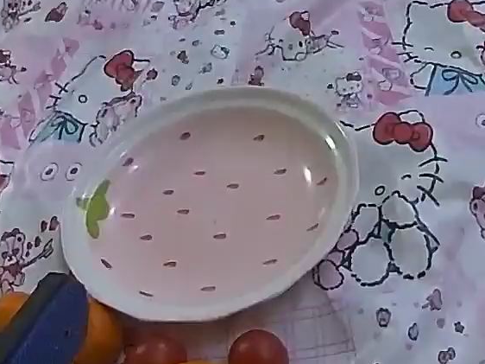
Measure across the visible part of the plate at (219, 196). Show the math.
Physical size ≈ 19.6 cm
Opposite edges: (65, 260), (351, 149)
Apparent size = √((351 - 65)² + (260 - 149)²) = 307 px
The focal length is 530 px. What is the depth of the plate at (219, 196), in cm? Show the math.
Depth = focal length × physical size / apparent size = 530 × 19.6 / 307 = 33.8 cm
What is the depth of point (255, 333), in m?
0.254
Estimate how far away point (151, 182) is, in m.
0.377
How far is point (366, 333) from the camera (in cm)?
25.5
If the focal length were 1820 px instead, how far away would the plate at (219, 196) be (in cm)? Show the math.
Depth = focal length × physical size / apparent size = 1820 × 19.6 / 307 = 116.2 cm
